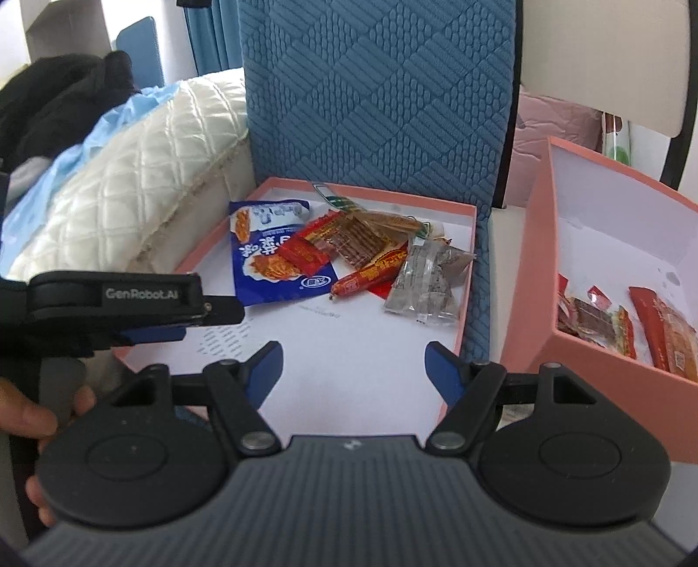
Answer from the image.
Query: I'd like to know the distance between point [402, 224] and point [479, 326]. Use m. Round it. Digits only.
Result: 0.15
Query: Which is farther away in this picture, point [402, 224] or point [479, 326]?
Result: point [402, 224]
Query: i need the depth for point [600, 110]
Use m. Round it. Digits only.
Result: 0.31
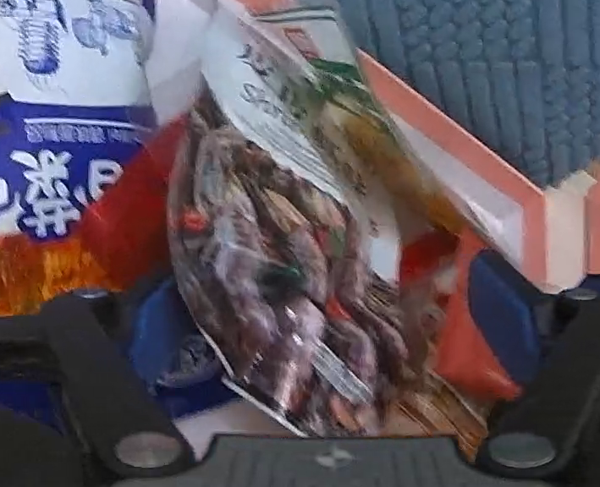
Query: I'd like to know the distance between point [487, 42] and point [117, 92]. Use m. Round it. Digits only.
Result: 0.18
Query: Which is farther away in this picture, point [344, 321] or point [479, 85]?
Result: point [479, 85]
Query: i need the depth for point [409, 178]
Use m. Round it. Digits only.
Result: 0.25
